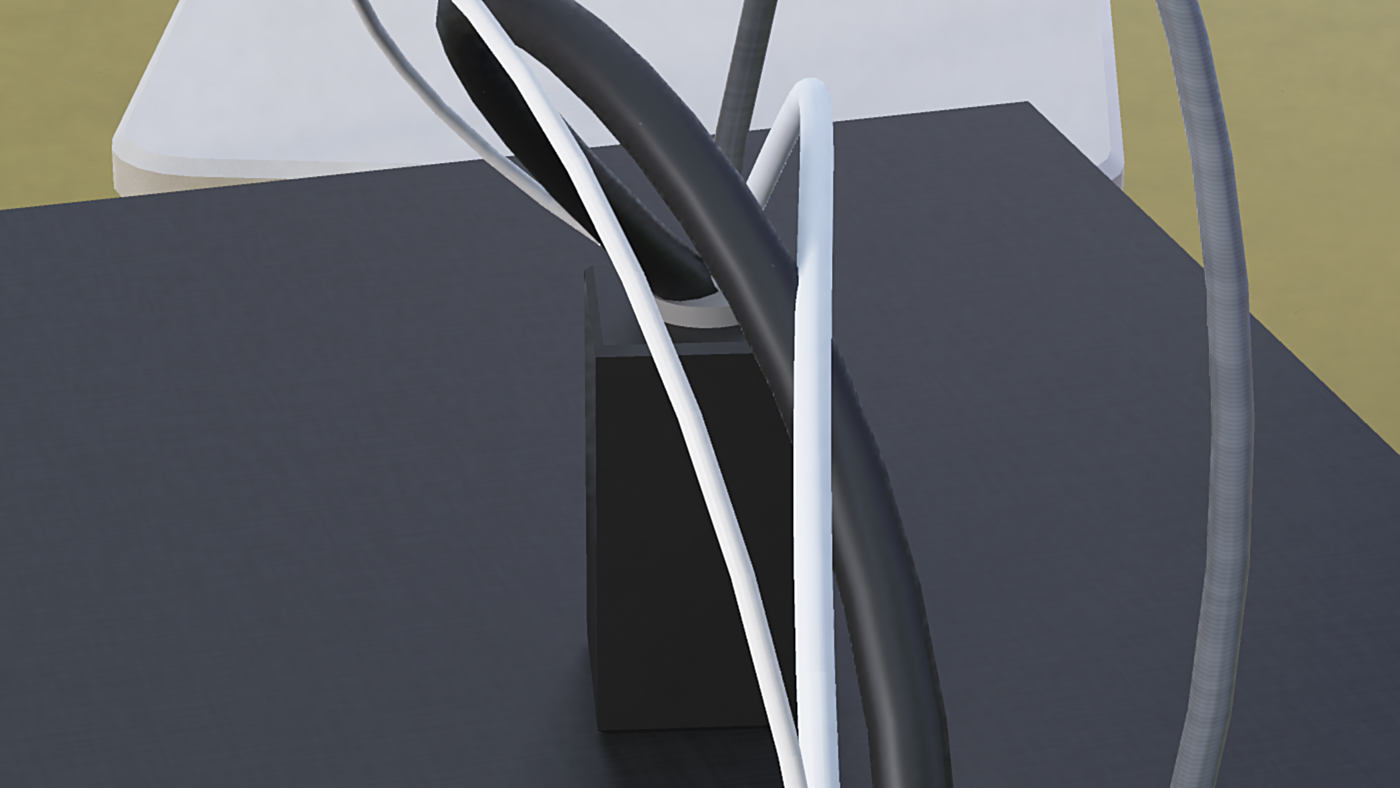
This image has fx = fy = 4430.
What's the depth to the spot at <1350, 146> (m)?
3.18 m
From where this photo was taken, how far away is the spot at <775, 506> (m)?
1.01 m
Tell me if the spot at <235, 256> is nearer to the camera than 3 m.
yes
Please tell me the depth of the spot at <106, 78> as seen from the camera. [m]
3.30 m
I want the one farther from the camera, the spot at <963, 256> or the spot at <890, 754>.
the spot at <963, 256>
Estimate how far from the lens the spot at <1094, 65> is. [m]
2.00 m
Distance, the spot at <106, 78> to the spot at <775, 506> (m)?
2.35 m
